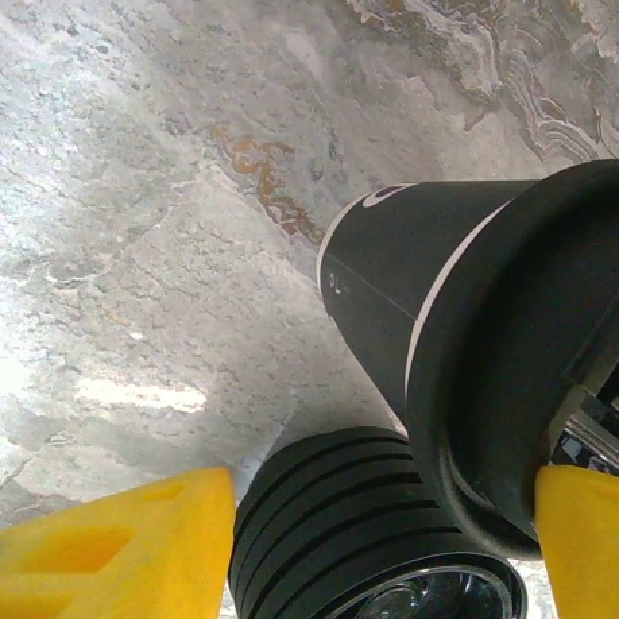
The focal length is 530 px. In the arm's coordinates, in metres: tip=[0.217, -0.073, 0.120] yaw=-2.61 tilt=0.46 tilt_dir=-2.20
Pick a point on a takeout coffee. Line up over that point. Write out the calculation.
Takeout coffee: pixel (476, 324)
Where the gripper would land: (256, 319)
Error right in the picture: about 0.019 m
Error up in the picture: about 0.028 m
Picture right, in the arm's axes = (cos(yaw), sin(yaw)) = (cos(-2.61), sin(-2.61)) = (-0.862, -0.507)
Picture up, in the arm's axes = (-sin(yaw), cos(yaw)) = (0.507, -0.862)
Move = error right * picture right + error up * picture up = 0.019 * (-0.862, -0.507) + 0.028 * (0.507, -0.862) = (-0.002, -0.034) m
Target = tip + move = (0.217, -0.073) + (-0.002, -0.034) = (0.215, -0.107) m
Distance to move = sqrt((-0.002)^2 + (-0.034)^2) = 0.034 m
Lined up before the move (within 0.02 m)? 0.034 >= 0.02, so no
